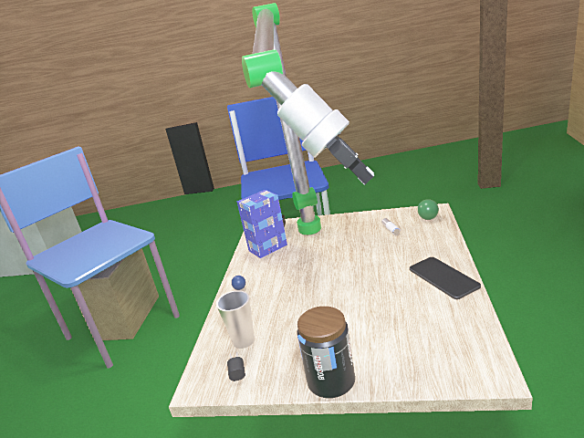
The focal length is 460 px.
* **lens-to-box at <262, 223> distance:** 1.2 m
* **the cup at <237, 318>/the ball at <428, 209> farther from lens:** the ball
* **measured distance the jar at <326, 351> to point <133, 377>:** 1.5 m
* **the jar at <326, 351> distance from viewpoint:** 0.7 m
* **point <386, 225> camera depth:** 1.3 m
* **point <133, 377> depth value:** 2.0 m
